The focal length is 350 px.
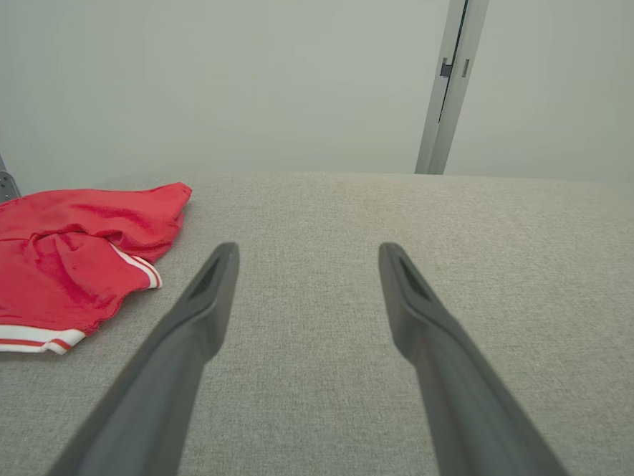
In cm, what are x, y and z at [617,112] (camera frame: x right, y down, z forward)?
(69.4, -29.0, 81.9)

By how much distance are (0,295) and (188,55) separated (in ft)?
2.00

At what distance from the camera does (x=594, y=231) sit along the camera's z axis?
0.39 metres

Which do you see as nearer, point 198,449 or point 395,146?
point 198,449

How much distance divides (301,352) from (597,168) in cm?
99.7

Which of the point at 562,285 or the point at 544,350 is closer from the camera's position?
the point at 544,350

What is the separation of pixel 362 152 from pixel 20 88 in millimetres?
748

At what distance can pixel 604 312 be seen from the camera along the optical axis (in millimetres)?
288

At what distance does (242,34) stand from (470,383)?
2.499 ft

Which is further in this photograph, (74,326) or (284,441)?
(74,326)

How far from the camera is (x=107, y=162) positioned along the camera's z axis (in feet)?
2.54

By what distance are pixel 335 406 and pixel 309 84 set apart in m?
0.67

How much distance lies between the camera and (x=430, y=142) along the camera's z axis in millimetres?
825

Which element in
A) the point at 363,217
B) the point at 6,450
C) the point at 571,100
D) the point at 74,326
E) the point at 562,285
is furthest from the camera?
the point at 571,100

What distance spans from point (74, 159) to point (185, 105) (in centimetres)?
29.7

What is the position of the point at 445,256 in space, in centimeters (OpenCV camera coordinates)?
(12.0, 1.7, 33.5)

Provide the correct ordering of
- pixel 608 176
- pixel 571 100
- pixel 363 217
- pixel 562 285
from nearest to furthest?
pixel 562 285 → pixel 363 217 → pixel 571 100 → pixel 608 176

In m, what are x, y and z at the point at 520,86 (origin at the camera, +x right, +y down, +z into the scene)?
(0.443, -0.331, 0.774)

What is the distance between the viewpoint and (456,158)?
0.85 metres

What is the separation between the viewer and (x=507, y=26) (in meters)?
0.71

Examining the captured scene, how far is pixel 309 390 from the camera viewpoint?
0.22m

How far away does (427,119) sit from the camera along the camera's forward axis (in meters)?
0.79

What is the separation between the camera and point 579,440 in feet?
0.69
